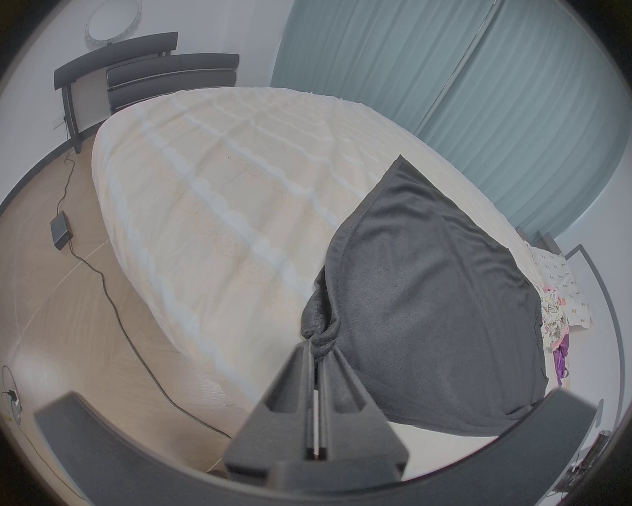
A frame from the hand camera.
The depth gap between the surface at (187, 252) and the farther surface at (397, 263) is 5.2 cm.
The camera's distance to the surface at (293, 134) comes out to 26.2 cm.
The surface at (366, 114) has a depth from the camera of 72.4 cm.
